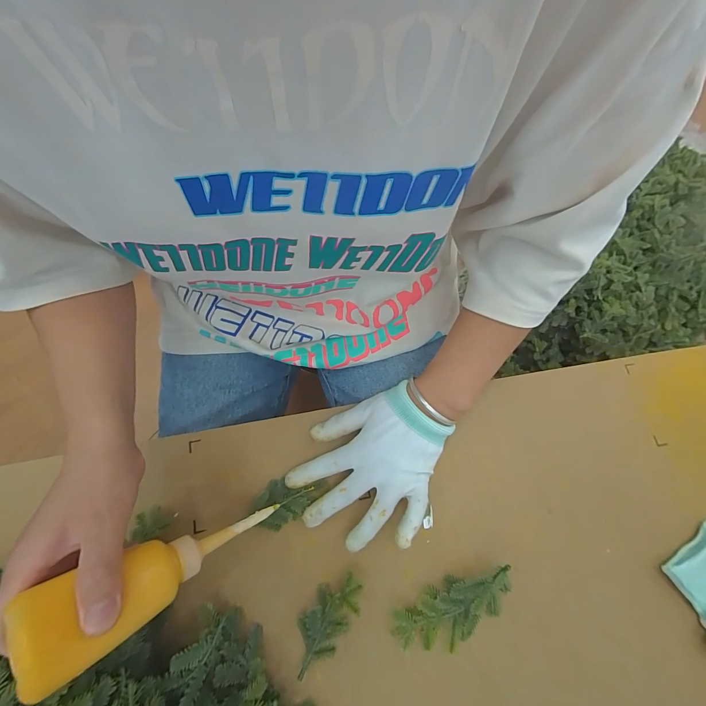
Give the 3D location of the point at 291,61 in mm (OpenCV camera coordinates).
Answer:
(-29, -136, 157)

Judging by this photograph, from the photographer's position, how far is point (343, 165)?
201 millimetres

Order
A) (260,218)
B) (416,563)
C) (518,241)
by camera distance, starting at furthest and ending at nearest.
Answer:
(416,563) → (518,241) → (260,218)

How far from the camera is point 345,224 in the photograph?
23.4cm

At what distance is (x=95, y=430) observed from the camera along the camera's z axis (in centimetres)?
25.1

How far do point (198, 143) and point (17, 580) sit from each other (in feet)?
0.926

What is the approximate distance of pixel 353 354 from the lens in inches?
15.12

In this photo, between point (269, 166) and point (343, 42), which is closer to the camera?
point (343, 42)

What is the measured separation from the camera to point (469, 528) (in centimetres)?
34.0

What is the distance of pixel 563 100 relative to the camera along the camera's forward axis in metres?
0.189

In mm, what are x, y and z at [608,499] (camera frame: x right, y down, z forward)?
(264, 152, 350)

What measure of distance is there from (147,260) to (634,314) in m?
0.801

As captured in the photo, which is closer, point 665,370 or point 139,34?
point 139,34

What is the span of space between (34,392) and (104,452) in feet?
2.595

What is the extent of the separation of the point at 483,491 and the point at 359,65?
36.4 cm

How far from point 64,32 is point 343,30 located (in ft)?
0.402

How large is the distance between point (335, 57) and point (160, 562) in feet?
1.051

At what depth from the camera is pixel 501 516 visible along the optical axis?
34.3 centimetres

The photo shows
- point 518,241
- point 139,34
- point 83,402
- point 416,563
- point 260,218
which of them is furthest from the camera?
point 416,563

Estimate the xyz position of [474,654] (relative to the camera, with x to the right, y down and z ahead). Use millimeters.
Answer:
(114, 281, 315)

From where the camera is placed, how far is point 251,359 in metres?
0.427

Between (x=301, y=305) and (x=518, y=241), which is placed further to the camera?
(x=301, y=305)

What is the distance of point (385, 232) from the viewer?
9.56 inches
